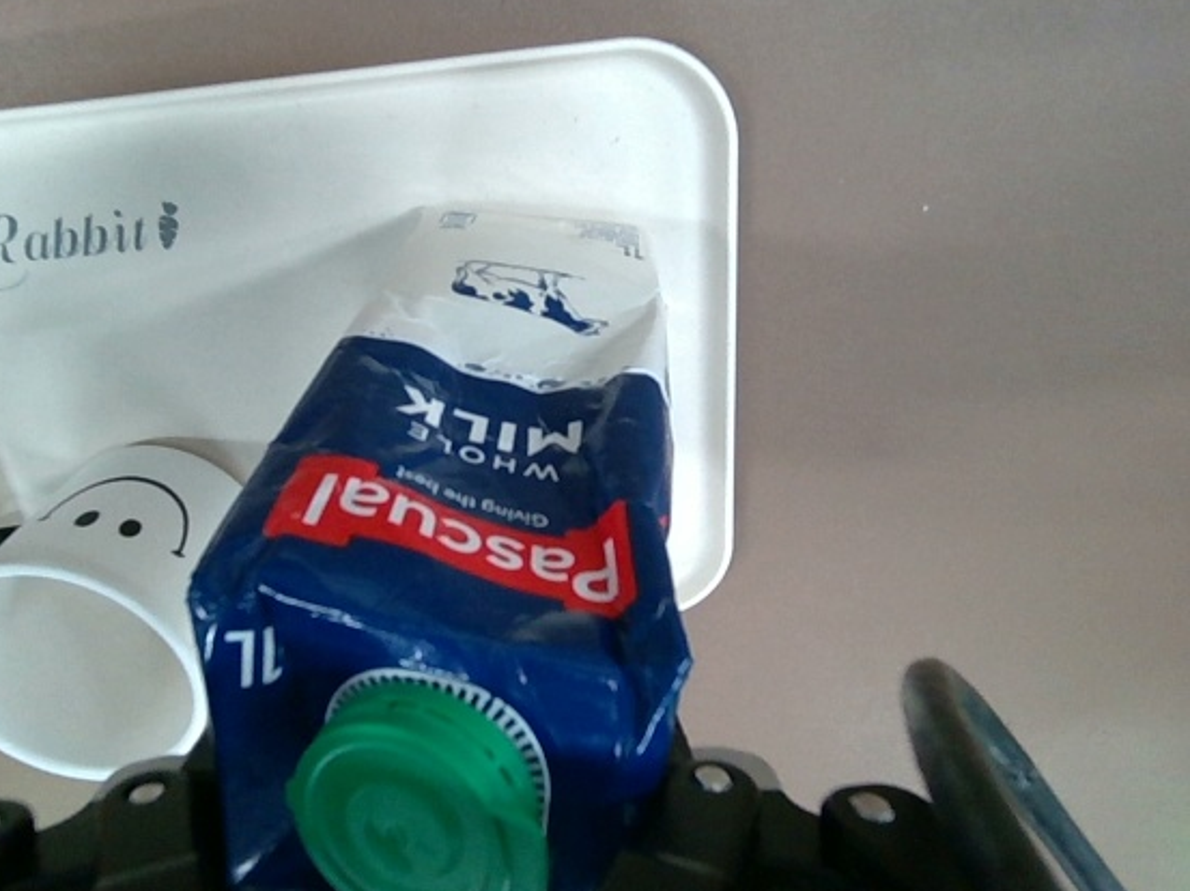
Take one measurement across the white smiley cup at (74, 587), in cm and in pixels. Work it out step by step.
Real span ≈ 11.2 cm
Edge pixels: (49, 771), (93, 458)
Span in pixels = sqrt((93 - 49)^2 + (771 - 458)^2) = 316 px
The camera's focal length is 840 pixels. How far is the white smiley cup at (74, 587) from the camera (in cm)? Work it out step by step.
Distance = focal length * real span / span in pixels = 840 * 11.2 / 316 = 29.8 cm
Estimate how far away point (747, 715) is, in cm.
37.5
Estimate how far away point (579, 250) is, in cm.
24.5
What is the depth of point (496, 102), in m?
0.264
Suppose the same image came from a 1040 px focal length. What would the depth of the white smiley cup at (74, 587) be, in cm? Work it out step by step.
Distance = focal length * real span / span in pixels = 1040 * 11.2 / 316 = 36.9 cm
